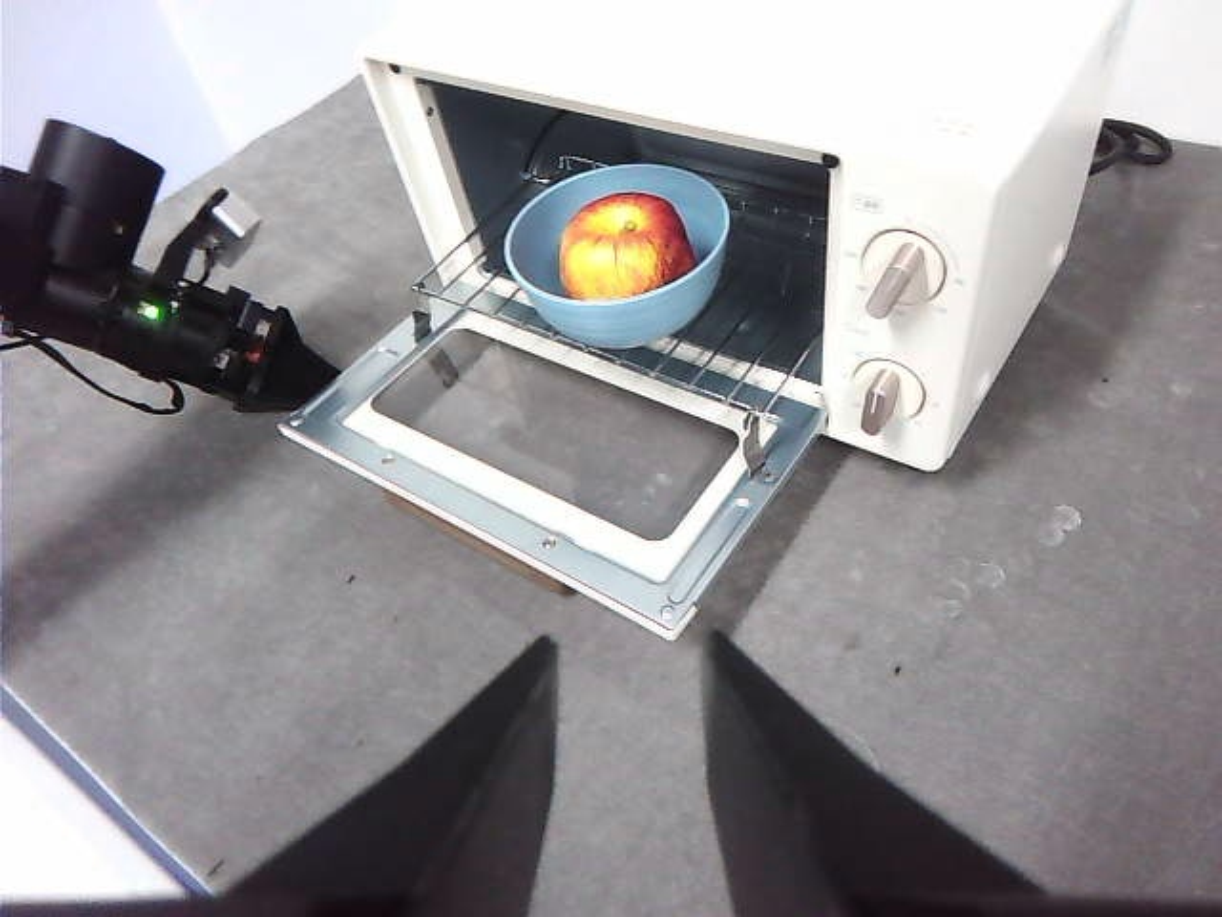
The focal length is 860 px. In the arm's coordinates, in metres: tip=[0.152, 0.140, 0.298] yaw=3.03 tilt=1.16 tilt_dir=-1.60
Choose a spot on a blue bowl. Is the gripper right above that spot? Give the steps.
Blue bowl: at (606, 304)
Spot straight below the gripper: below the image
Gap right in the image ~ -0.036 m
Gap up in the image ~ 0.284 m
Image right, in the arm's axes = (cos(yaw), sin(yaw)) = (cos(3.03), sin(3.03)) = (-0.994, 0.111)
Image up, in the arm's axes = (-sin(yaw), cos(yaw)) = (-0.111, -0.994)
Move = gap right * image right + gap up * image up = -0.036 * (-0.994, 0.111) + 0.284 * (-0.111, -0.994) = (0.004, -0.286) m
Target = tip + move = (0.152, 0.140) + (0.004, -0.286) = (0.156, -0.146) m
Distance to move = sqrt(0.004**2 + (-0.286)**2) = 0.286 m
Lined up (within 0.02 m)? 0.286 >= 0.02, so no
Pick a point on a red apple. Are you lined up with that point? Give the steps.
Red apple: at (627, 245)
Spot straight below the gripper: below the image
Gap right in the image ~ -0.023 m
Gap up in the image ~ 0.315 m
Image right, in the arm's axes = (cos(yaw), sin(yaw)) = (cos(3.03), sin(3.03)) = (-0.994, 0.111)
Image up, in the arm's axes = (-sin(yaw), cos(yaw)) = (-0.111, -0.994)
Move = gap right * image right + gap up * image up = -0.023 * (-0.994, 0.111) + 0.315 * (-0.111, -0.994) = (-0.012, -0.316) m
Target = tip + move = (0.152, 0.140) + (-0.012, -0.316) = (0.140, -0.176) m
Distance to move = sqrt((-0.012)**2 + (-0.316)**2) = 0.316 m
Lined up (within 0.02 m)? 0.316 >= 0.02, so no
